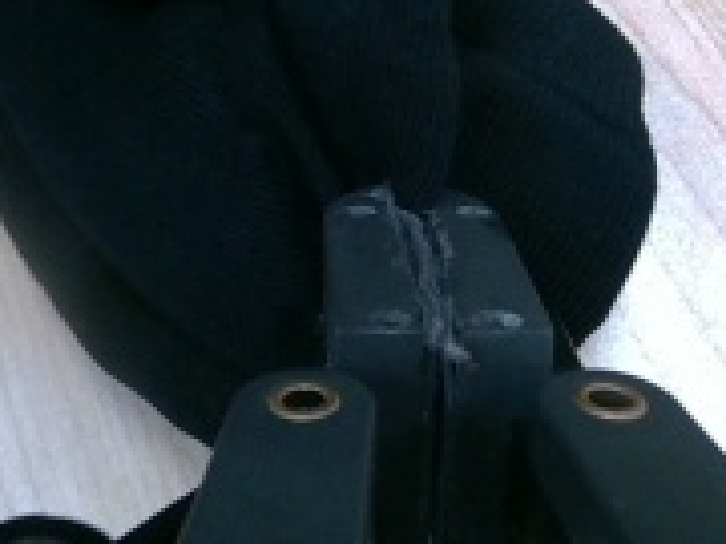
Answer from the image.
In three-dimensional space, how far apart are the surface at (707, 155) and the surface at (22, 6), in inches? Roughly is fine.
4

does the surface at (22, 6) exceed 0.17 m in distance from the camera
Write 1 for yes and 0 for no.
0

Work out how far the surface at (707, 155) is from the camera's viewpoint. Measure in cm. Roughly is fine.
12

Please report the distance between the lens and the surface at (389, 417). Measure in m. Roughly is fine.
0.08

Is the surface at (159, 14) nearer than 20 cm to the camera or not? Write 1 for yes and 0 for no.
1

